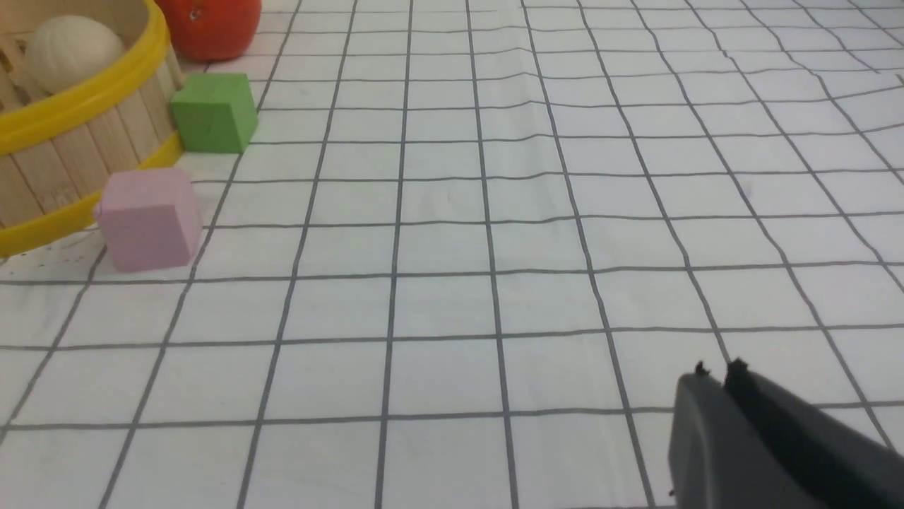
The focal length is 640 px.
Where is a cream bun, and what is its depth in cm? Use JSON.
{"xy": [70, 51], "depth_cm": 36.7}
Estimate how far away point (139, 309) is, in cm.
29.2
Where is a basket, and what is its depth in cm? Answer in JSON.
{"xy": [70, 141], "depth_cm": 31.2}
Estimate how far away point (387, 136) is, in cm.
40.1
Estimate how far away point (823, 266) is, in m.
0.309
